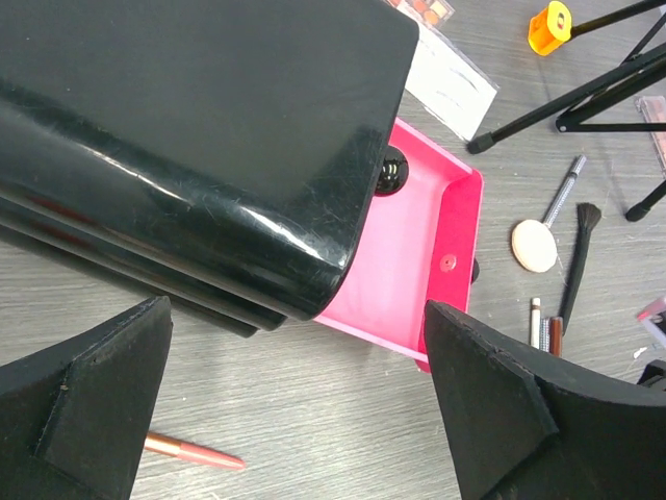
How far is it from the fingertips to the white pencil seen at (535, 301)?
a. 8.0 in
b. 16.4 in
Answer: b
